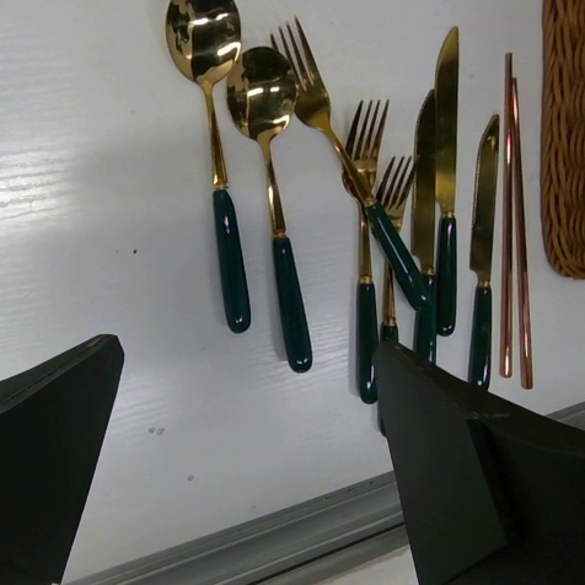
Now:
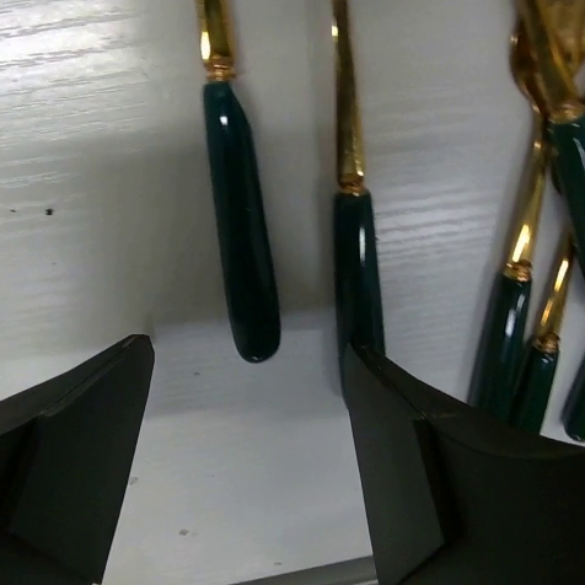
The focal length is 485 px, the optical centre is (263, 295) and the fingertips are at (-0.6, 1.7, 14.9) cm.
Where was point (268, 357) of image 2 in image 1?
[244, 330]
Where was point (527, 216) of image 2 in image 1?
[365, 254]
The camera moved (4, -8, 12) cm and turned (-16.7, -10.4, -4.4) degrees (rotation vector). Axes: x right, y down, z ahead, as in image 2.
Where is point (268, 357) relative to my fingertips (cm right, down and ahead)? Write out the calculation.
Match in image 1: (244, 330)
Lens distortion: small
Corrected for the turn = (244, 330) rotated by (16.7, 10.4, 4.4) degrees = (337, 188)
Shift in y = 188 − 357 = -169 px
Pixels from centre = 188 − 295 = -107 px
Depth = (focal length × move down − pixels from centre × move ahead) / shift = (485 × (-8) − (-107) × 12) / (-169) = (-3880 − (-1284)) / (-169) = -2596 / (-169) = 15.4 cm
Right of the camera = (x − centre x) × depth / focal length = (268 − 263) × 15.4 / 485 = 0.2 cm
Down from the camera = (y − centre y) × depth / focal length = (357 − 295) × 15.4 / 485 = 2.0 cm
From the fingertips = (right, down, depth) − fingertips = (0.2, 2.0, 15.4) − (-0.6, 1.7, 14.9) = (0.8, 0.3, 0.5) cm
Would the fingertips close on that exact spot? yes
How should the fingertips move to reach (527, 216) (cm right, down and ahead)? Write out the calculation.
Match in image 1: (365, 254)
Lens distortion: small
Corrected for the turn = (365, 254) rotated by (16.7, 10.4, 4.4) degrees = (483, 109)
Shift in y = 109 − 216 = -107 px
Pixels from centre = 109 − 295 = -186 px
Depth = (focal length × move down − pixels from centre × move ahead) / shift = (485 × (-8) − (-186) × 12) / (-107) = (-3880 − (-2232)) / (-107) = -1648 / (-107) = 15.4 cm
Right of the camera = (x − centre x) × depth / focal length = (527 − 263) × 15.4 / 485 = 8.4 cm
Down from the camera = (y − centre y) × depth / focal length = (216 − 295) × 15.4 / 485 = -2.5 cm
From the fingertips = (right, down, depth) − fingertips = (8.4, -2.5, 15.4) − (-0.6, 1.7, 14.9) = (9.0, -4.2, 0.5) cm
Would the fingertips close on that exact spot? no
